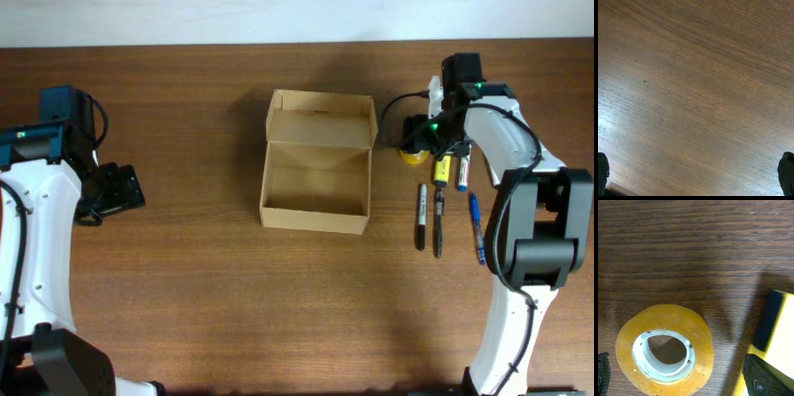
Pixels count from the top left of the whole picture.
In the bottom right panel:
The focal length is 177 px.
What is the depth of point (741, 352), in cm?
11.1
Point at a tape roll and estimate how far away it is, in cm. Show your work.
Position in the image: (664, 317)
Edge pixels: (615, 350), (713, 350)
Size in pixels = 713 - 615 = 98 px
Physical size ≈ 5.6 cm
Distance from the camera = focal length × physical size / size in pixels = 177 × 5.6 / 98 = 10.1 cm
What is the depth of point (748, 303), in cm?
10.5
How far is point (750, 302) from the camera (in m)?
0.105
